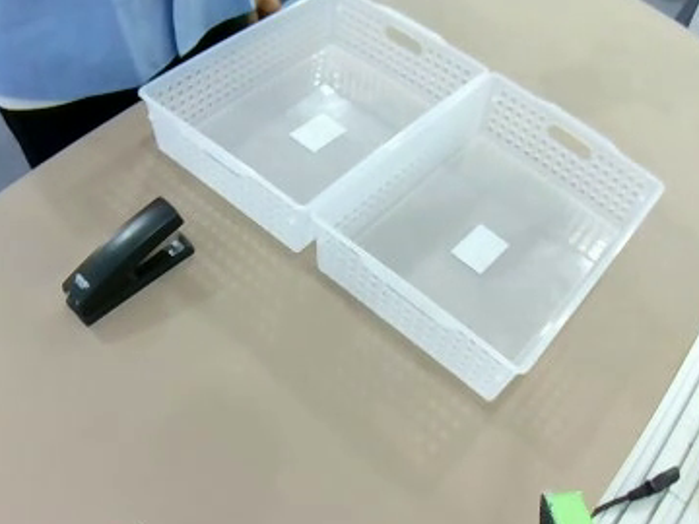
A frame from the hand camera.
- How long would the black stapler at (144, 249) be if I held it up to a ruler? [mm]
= 117
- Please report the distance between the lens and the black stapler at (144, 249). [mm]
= 567
